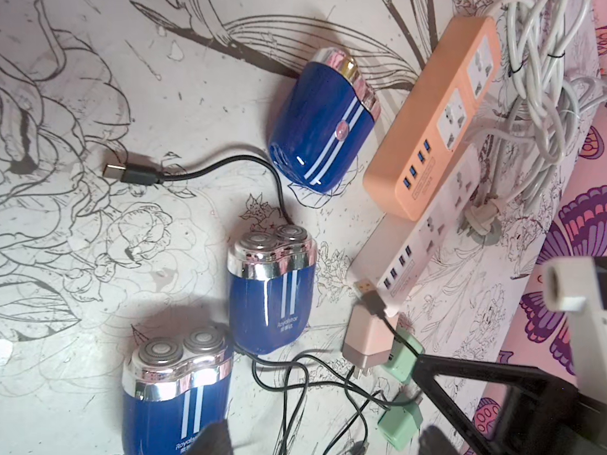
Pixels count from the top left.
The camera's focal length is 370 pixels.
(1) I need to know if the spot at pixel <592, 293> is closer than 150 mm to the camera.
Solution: no
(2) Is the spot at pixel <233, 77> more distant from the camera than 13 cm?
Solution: yes
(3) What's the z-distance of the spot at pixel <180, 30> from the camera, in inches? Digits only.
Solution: 7.0
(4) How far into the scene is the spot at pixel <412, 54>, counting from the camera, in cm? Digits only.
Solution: 28.1
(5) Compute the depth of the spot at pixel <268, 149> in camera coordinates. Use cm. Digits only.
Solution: 22.3
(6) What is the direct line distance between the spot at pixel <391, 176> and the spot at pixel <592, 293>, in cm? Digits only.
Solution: 14.2
